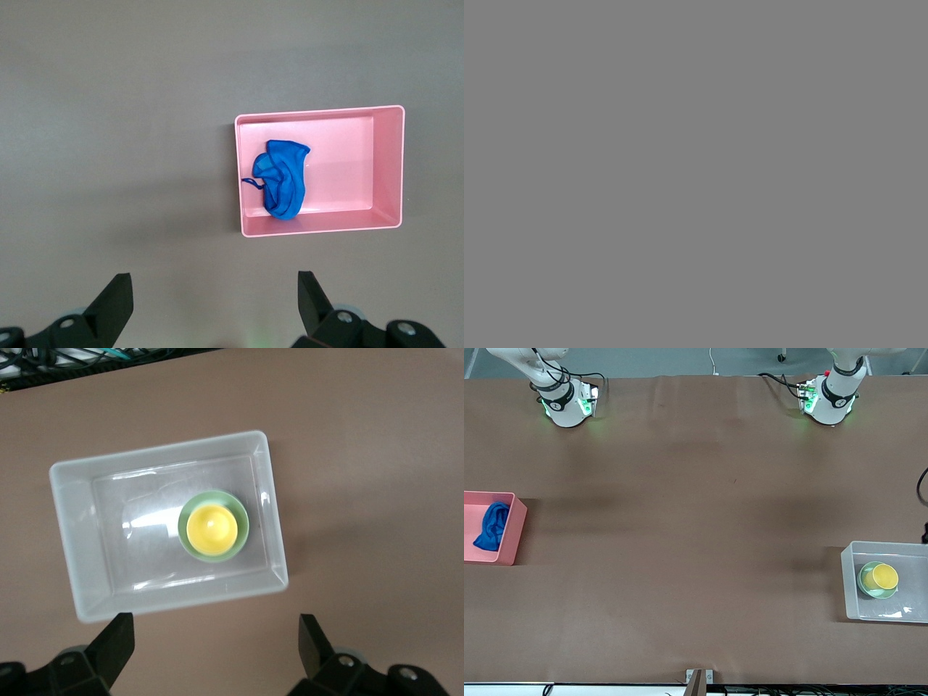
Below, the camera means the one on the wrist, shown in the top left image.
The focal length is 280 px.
estimated depth of pixel [200, 286] - 69.1 cm
depth to pixel [411, 297] - 69.4 cm
farther from lens, pixel [167, 326] or pixel [31, 27] - Pixel [167, 326]
measured distance pixel [216, 192] to pixel [31, 27] - 53.7 cm
pixel [378, 181] camera range - 62.5 cm
pixel [368, 146] distance to camera - 63.5 cm
pixel [167, 326] distance from pixel [368, 146] - 66.0 cm
pixel [216, 192] distance from viewpoint - 65.4 cm
